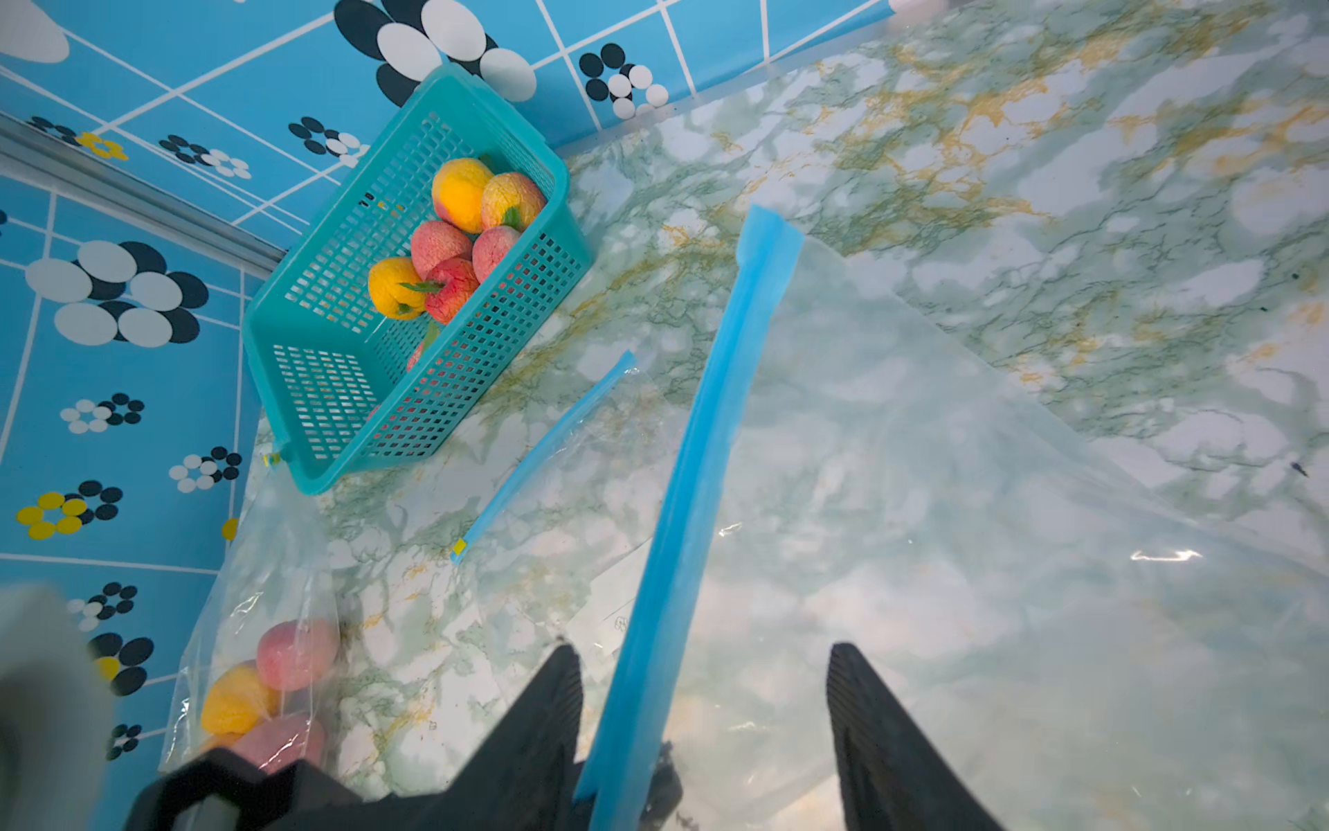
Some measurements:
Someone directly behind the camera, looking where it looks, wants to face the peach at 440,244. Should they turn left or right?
left
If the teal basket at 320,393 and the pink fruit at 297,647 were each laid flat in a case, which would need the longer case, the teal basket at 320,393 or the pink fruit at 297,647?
the teal basket
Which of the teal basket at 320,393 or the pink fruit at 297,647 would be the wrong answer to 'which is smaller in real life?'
the teal basket
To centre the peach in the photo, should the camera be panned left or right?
left
